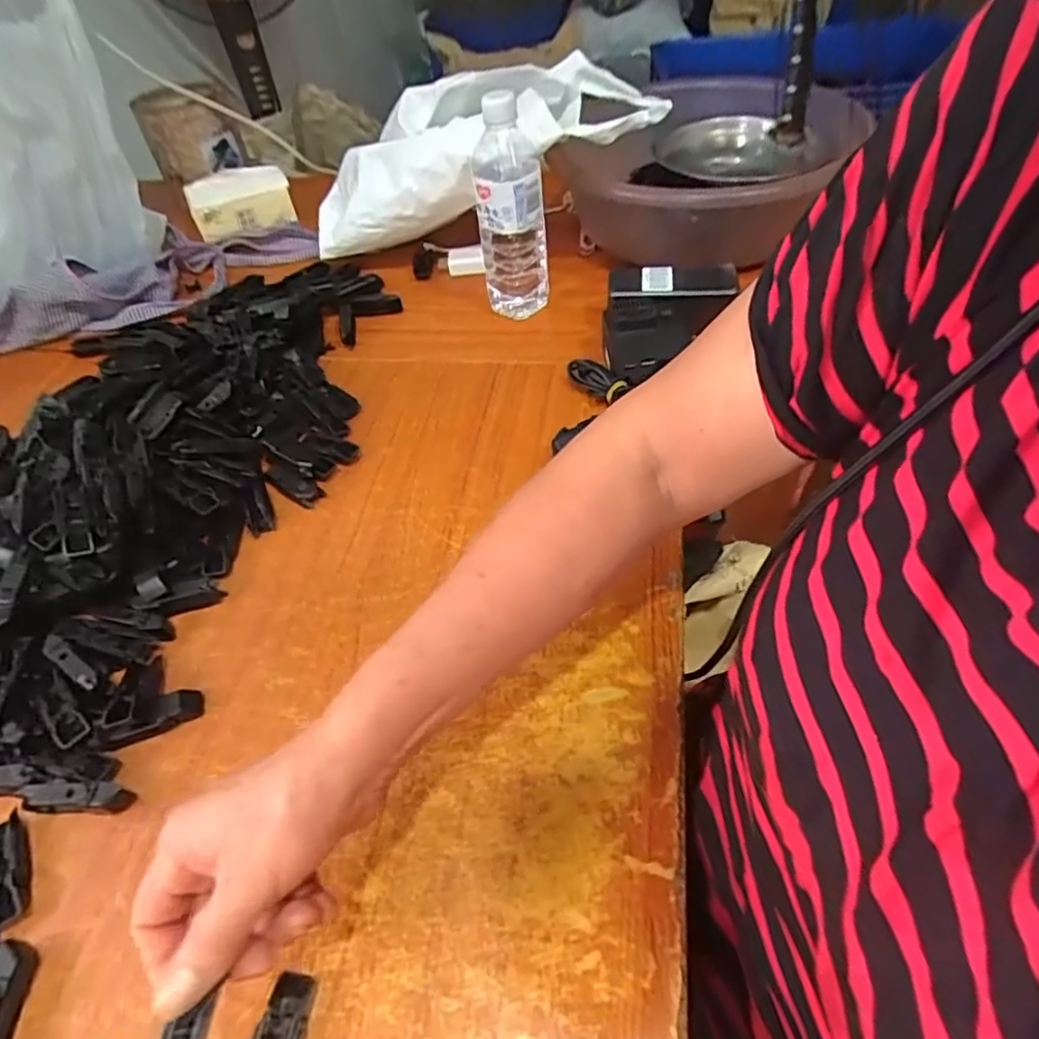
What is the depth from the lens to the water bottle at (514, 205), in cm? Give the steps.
Edge pixels: (500, 90), (517, 320)
Actual size parallel to the image plane ≈ 23.7 cm
Size in pixels = sqrt((517 - 500)^2 + (320 - 90)^2) = 231 px
Focal length ≈ 630 px
Distance from the camera = focal length * actual size / size in pixels = 630 * 23.7 / 231 = 64.6 cm
